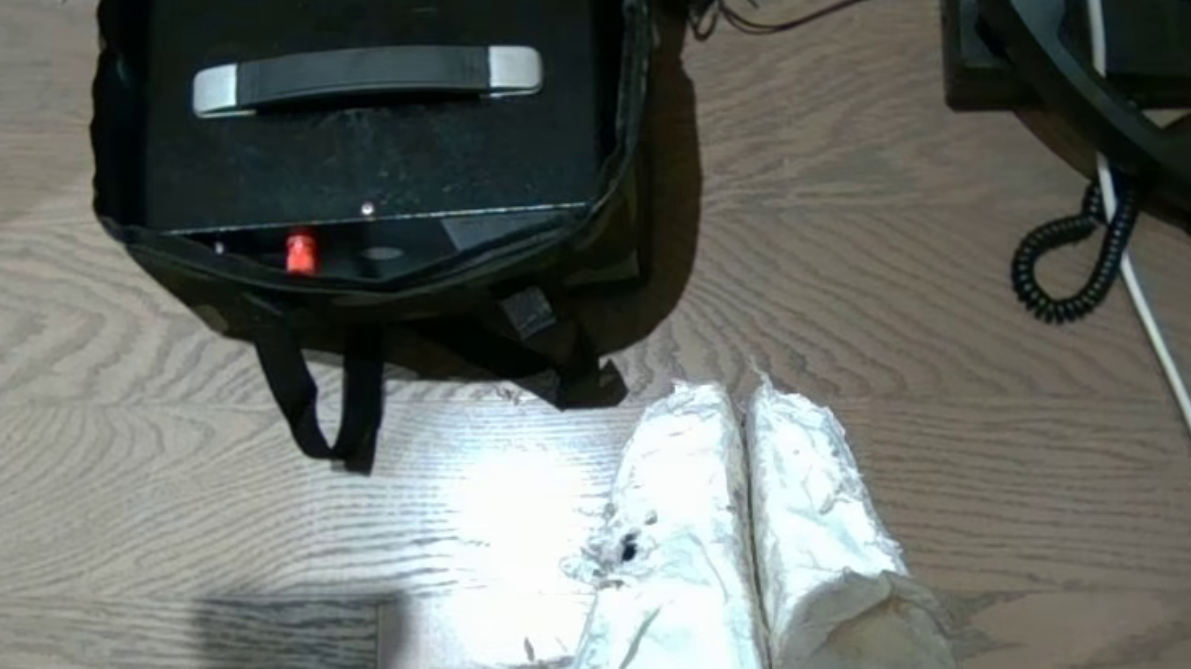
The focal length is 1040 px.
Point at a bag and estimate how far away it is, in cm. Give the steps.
Position in the image: (361, 216)
Endpoints: (95, 188), (645, 188)
Size in pixels = 645 - 95 = 550 px
Real size ≈ 30.6 cm
Depth = focal length * real size / size in pixels = 1040 * 30.6 / 550 = 57.9 cm
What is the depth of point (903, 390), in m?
0.709
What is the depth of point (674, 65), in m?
0.754
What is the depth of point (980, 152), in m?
0.739
